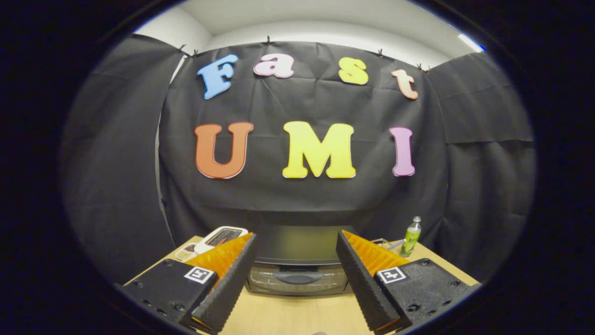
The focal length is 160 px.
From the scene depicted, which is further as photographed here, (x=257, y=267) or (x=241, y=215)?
(x=241, y=215)

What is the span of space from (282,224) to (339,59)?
1.14 metres

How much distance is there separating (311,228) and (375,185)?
432mm

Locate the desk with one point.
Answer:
(295, 317)

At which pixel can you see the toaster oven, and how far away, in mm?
(297, 261), 297 mm

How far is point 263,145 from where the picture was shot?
0.72 m

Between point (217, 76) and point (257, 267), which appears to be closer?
point (257, 267)

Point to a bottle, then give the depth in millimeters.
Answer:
(411,236), 445 millimeters

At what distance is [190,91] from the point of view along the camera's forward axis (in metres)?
0.68

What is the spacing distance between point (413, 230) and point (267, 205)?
0.64 meters

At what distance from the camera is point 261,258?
0.987 feet

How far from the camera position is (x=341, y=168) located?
0.73 m

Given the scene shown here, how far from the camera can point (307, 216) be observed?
701 millimetres

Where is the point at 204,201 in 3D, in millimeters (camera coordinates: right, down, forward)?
(-453, 186, 673)

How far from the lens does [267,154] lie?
0.71 metres

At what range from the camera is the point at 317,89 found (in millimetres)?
756

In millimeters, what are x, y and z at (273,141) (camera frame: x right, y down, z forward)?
(-109, -137, 724)

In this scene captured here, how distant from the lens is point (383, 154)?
29.08 inches

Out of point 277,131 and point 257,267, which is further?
point 277,131

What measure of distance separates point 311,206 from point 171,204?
77.2 centimetres
